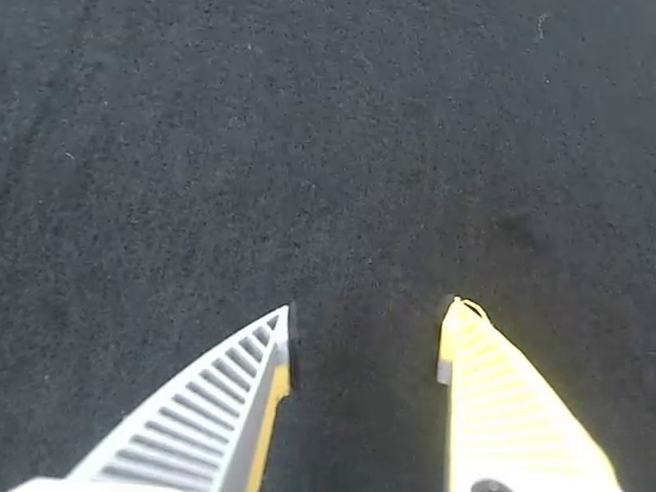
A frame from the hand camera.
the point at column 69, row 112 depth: 178 millimeters.
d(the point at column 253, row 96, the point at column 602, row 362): 152 millimeters.
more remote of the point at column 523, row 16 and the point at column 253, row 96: The point at column 523, row 16.
